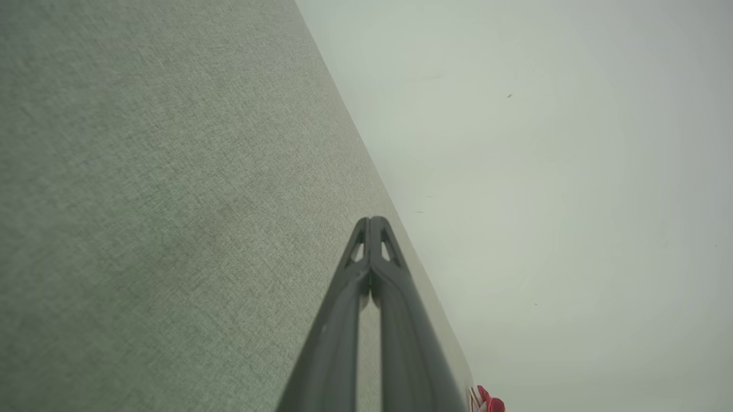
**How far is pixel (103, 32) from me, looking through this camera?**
Roughly 12.6 cm from the viewpoint.

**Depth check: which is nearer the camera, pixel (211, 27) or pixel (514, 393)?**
That's pixel (211, 27).

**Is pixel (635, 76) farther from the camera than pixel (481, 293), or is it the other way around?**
The more distant is pixel (481, 293).

